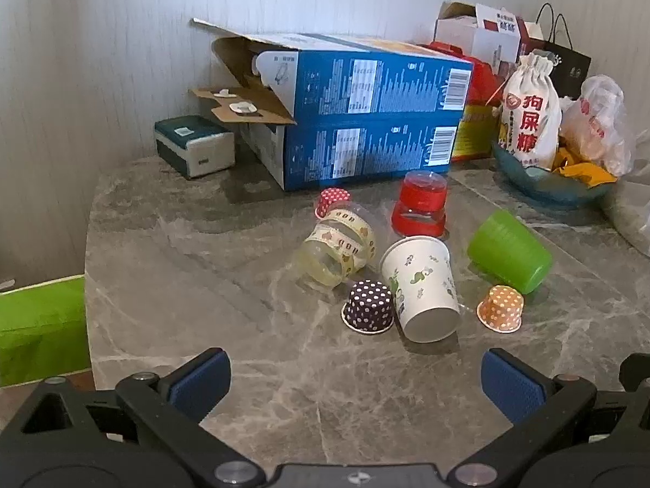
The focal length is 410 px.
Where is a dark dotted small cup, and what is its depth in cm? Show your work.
Position in the image: (368, 309)
Edge pixels: (367, 280), (367, 334)
Size in the image = 334 − 280 = 54 px
Real size ≈ 5.0 cm
Depth = focal length × real size / size in the image = 410 × 5.0 / 54 = 38.0 cm
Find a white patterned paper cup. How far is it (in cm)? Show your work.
Position in the image: (416, 264)
Edge pixels: (405, 238), (443, 338)
Size in the image = √((443 − 405)² + (338 − 238)²) = 107 px
Real size ≈ 9.9 cm
Depth = focal length × real size / size in the image = 410 × 9.9 / 107 = 37.9 cm
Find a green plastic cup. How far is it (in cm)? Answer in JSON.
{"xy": [504, 248], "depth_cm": 42.5}
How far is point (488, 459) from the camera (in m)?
0.063
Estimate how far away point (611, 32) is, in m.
0.785
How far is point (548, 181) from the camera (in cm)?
59.2
